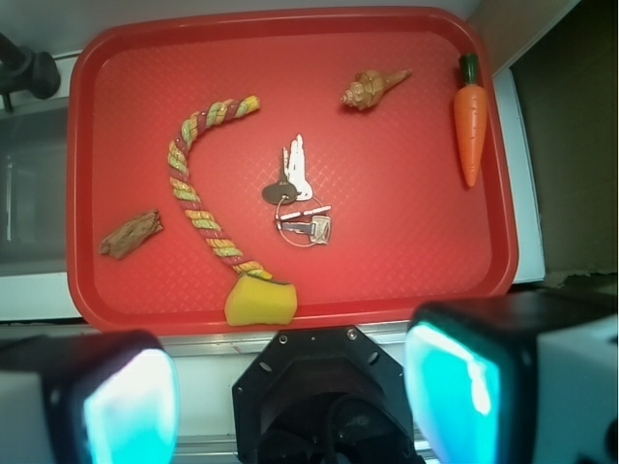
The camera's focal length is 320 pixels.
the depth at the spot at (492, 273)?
0.286 m
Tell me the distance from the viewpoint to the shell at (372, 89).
0.280 m
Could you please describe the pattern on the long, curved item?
It has spiralling stripes in yellow, dark red and pale green.
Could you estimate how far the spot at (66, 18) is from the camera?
0.280 m
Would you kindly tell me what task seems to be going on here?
The gripper seems to be getting ready to pick up or sort small items, though nothing is being held yet.
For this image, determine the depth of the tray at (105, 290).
0.288 m
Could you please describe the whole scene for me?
A red tray sits on a pale surface and holds a carrot, a bunch of keys, a shell, a curved twisted rope-like item, a yellow sponge-like block and a piece of brown, wood-like material. Two gripper fingers with glowing cyan pads reach in from the bottom of the view, with a black mount between them. A dark fixture and a grey basin-like area can be seen at the left.
